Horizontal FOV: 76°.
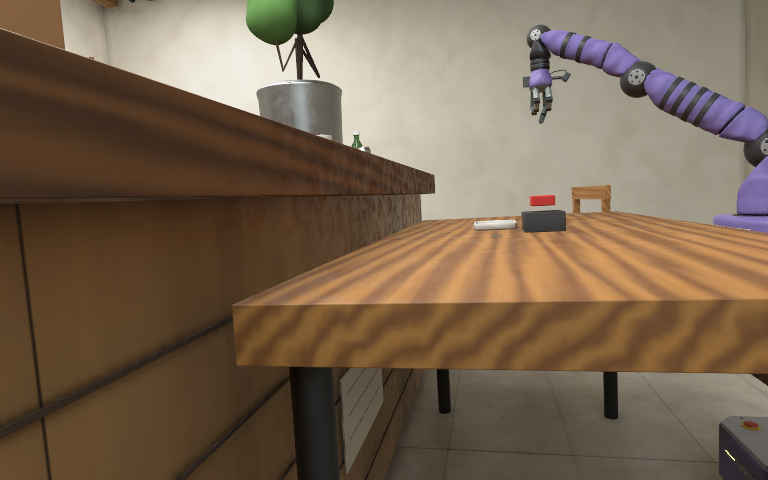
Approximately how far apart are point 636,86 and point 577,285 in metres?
1.077

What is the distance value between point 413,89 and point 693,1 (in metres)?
2.302

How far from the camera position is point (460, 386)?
2460 mm

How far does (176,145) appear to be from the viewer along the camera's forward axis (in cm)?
49.0

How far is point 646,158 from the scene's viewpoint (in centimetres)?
405.7

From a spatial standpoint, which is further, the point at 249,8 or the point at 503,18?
the point at 503,18

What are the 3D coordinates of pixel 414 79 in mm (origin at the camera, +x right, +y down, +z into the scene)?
(272, -1429, 4379)

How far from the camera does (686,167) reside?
400.3 cm

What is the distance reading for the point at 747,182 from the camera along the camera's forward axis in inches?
48.92

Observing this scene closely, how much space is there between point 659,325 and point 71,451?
552 mm

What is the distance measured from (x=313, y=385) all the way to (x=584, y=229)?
2.974 feet

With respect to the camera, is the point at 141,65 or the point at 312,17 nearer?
the point at 312,17

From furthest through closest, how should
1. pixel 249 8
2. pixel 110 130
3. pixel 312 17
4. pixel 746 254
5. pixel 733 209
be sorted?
pixel 733 209, pixel 312 17, pixel 249 8, pixel 746 254, pixel 110 130

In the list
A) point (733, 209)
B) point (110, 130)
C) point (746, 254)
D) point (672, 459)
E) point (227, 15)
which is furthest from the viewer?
point (227, 15)

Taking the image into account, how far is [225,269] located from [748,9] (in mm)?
4668

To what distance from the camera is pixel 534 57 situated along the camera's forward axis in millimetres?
1530

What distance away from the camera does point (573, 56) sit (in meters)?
1.472

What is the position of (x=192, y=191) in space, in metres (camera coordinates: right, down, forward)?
(-0.200, -0.051, 0.513)

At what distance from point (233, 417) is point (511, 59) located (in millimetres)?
4124

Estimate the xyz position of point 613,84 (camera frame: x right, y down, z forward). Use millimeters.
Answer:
(1892, -1282, 4055)

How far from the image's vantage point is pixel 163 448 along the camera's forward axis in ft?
1.881

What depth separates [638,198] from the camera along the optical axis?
4097 mm

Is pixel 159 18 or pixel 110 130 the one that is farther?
pixel 159 18
